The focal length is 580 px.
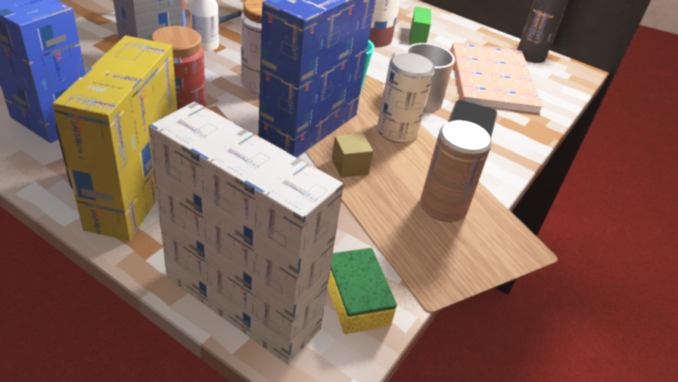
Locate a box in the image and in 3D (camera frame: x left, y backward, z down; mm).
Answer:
(116, 133), at (228, -596, -58)

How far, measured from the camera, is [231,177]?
484 millimetres

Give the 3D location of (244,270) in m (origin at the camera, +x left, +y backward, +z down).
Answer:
(0.088, -0.546, 0.074)

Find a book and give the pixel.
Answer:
(495, 78)

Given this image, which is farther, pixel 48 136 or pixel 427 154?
pixel 427 154

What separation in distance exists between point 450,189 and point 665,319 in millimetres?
1217

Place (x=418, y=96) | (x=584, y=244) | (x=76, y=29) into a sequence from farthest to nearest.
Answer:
(x=584, y=244)
(x=418, y=96)
(x=76, y=29)

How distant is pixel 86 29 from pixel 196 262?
66.1cm

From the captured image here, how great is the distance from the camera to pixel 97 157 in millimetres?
610

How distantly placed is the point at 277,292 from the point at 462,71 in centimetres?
67.7

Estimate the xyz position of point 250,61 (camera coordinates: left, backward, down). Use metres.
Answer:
(0.138, -0.912, -0.203)

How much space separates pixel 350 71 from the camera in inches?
33.60

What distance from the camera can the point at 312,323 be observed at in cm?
59.4

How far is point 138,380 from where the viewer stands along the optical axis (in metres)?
1.30

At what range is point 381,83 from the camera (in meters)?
1.03

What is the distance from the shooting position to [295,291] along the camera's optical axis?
0.51 metres

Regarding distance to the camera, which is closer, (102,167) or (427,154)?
(102,167)

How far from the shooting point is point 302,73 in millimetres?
746

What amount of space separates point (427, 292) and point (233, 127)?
0.30 m
